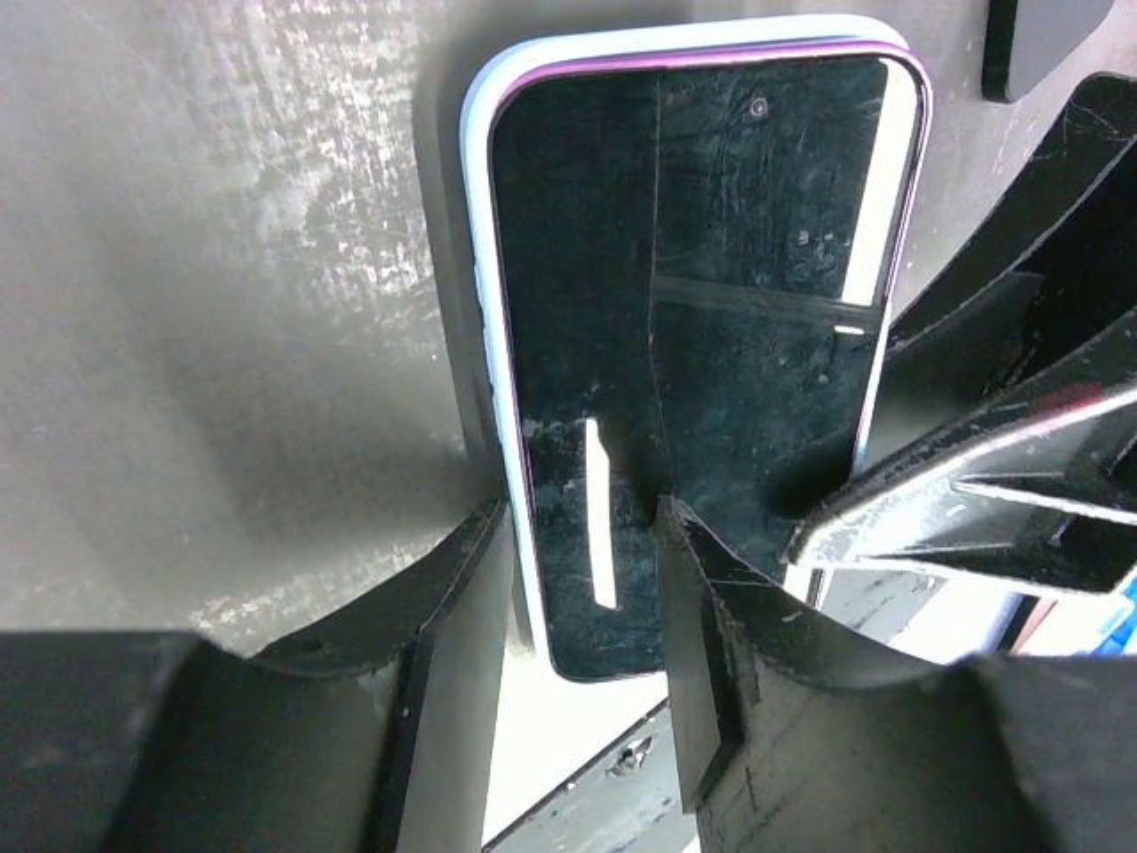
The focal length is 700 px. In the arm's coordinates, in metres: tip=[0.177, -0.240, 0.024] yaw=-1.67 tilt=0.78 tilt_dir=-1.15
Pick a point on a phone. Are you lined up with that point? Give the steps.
Phone: at (688, 194)
Where the gripper would land if lowered straight down: (582, 517)
Gap right in the picture ≈ 0.012 m
Gap up in the picture ≈ 0.068 m
Picture right, in the arm's axes = (cos(yaw), sin(yaw)) = (cos(-1.67), sin(-1.67)) = (-0.099, -0.995)
Picture up, in the arm's axes = (-sin(yaw), cos(yaw)) = (0.995, -0.099)
Move = gap right · picture right + gap up · picture up = 0.012 · (-0.099, -0.995) + 0.068 · (0.995, -0.099) = (0.066, -0.019) m
Goal = tip + move = (0.177, -0.240) + (0.066, -0.019) = (0.243, -0.259) m
Length of the move = √(0.066² + (-0.019)²) = 0.069 m
Lined up (within 0.02 m)? 0.069 ≥ 0.02, so no
